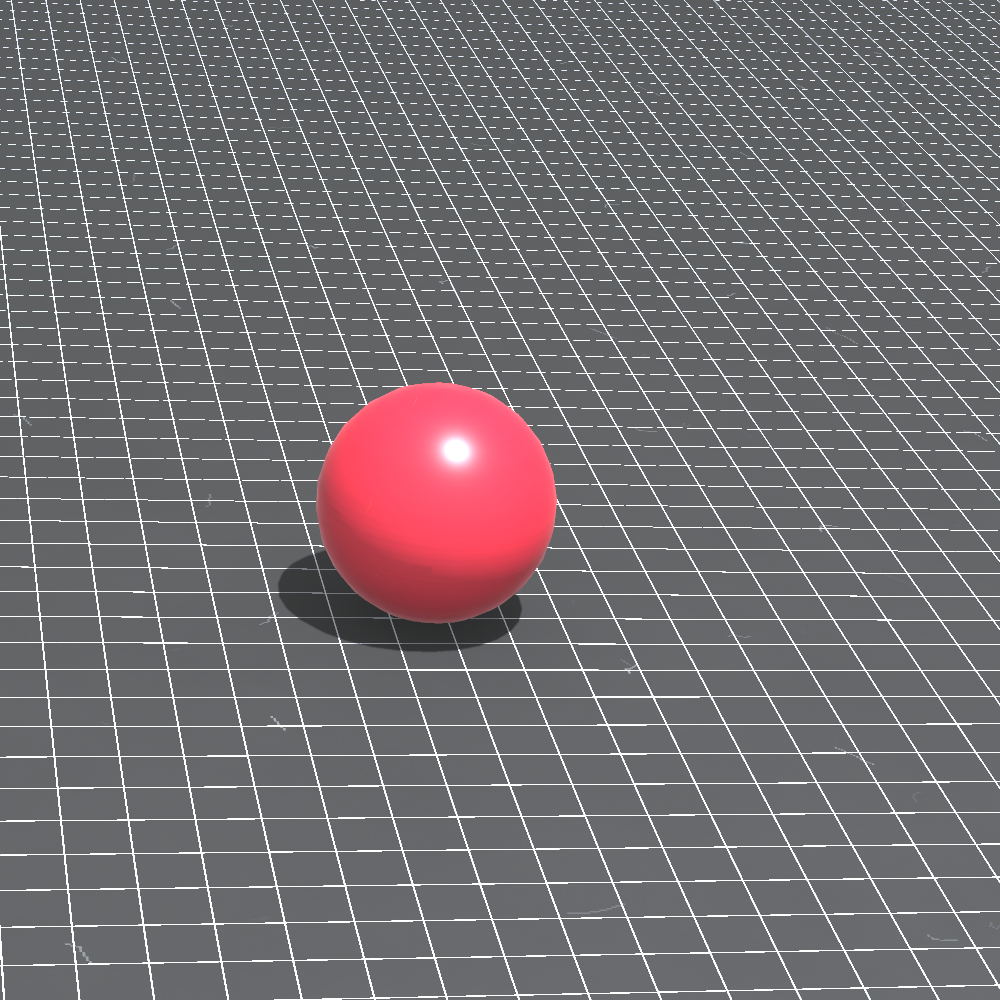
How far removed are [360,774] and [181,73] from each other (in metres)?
0.543

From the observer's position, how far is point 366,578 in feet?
2.328

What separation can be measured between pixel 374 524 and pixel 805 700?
0.351 feet

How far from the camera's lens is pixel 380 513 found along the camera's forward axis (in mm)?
700

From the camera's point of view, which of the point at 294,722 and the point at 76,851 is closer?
the point at 76,851

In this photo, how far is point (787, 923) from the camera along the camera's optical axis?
0.617 meters

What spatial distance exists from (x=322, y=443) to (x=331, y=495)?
0.118 metres

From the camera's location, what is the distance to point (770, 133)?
3.760ft

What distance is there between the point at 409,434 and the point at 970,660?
148 millimetres

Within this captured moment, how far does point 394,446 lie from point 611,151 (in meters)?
0.424

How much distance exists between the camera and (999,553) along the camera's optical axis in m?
0.800

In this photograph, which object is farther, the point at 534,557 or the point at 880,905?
the point at 534,557

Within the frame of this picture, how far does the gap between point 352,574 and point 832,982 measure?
0.556 ft

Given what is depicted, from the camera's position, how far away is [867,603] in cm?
76.4

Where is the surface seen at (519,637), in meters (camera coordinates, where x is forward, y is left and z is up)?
(0.728, -0.005, -0.032)

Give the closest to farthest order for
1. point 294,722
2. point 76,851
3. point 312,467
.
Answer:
point 76,851, point 294,722, point 312,467

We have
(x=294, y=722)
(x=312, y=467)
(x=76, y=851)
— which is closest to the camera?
(x=76, y=851)

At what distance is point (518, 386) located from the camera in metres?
0.880

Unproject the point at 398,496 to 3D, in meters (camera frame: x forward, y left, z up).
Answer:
(0.698, 0.023, 0.001)

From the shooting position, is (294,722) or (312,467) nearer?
(294,722)

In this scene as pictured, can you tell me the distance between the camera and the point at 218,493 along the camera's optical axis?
0.790m

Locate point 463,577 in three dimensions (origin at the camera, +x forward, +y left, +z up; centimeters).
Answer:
(70.4, 0.8, -1.8)

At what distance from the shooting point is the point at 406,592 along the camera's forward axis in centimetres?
70.7
